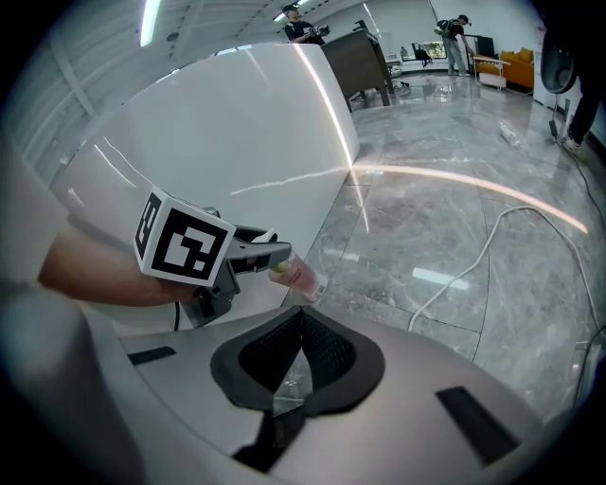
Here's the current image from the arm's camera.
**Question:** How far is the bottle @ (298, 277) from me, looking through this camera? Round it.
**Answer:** The distance from the camera to the bottle @ (298, 277) is 26 cm.

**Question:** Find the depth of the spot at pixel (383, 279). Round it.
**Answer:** Seen from the camera, the spot at pixel (383, 279) lies at a depth of 33 cm.

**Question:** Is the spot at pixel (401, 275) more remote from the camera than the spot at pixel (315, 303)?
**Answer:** No

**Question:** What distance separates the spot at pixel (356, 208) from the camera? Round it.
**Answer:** The camera's distance to the spot at pixel (356, 208) comes out to 49 cm.

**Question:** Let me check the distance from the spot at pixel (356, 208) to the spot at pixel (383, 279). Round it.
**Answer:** The distance of the spot at pixel (356, 208) from the spot at pixel (383, 279) is about 26 cm.

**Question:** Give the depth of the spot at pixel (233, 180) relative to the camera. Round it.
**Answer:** The z-distance from the camera to the spot at pixel (233, 180) is 25 cm.

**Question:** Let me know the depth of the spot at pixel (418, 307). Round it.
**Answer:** The spot at pixel (418, 307) appears at a camera distance of 25 cm.

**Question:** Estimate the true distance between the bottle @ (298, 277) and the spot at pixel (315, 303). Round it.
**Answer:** The segment joining the bottle @ (298, 277) and the spot at pixel (315, 303) has a length of 16 cm.

